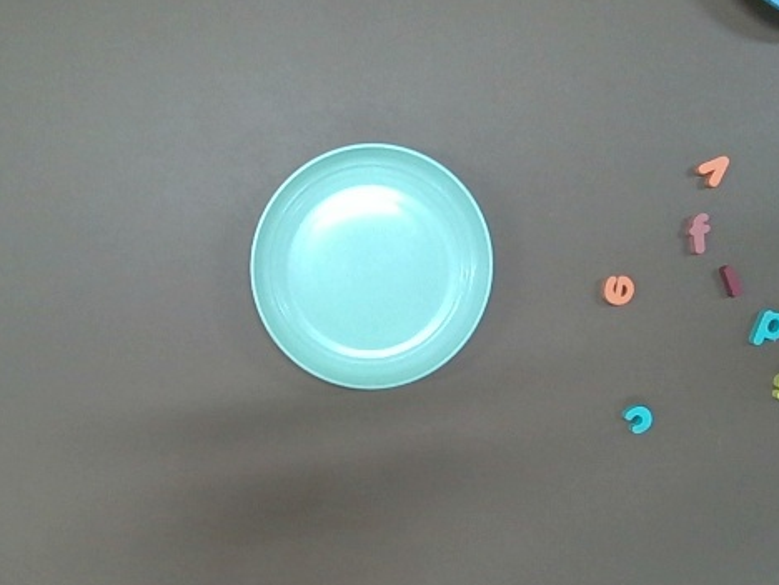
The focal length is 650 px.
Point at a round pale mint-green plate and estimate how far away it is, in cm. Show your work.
Location: (372, 249)
Edge pixels: (285, 352), (457, 180)
Size in the image = sqrt((457 - 285)^2 + (352 - 180)^2) = 243 px
Real size ≈ 19.6 cm
Depth = focal length * real size / size in the image = 650 * 19.6 / 243 = 52.4 cm
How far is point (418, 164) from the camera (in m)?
0.513
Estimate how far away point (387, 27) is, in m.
0.516
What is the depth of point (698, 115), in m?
0.533
